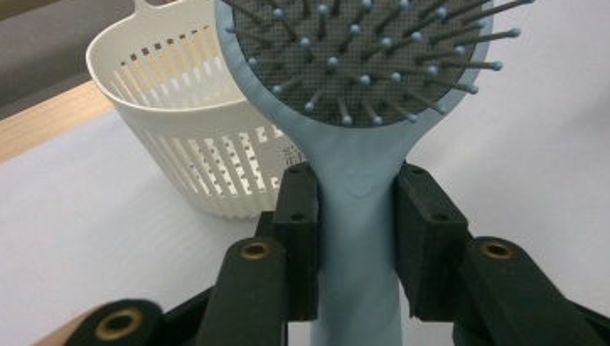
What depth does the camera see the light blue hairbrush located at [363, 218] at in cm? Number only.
9
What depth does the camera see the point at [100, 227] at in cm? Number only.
25
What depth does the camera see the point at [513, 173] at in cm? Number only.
25
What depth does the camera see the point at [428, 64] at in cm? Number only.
8
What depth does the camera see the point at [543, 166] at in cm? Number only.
25
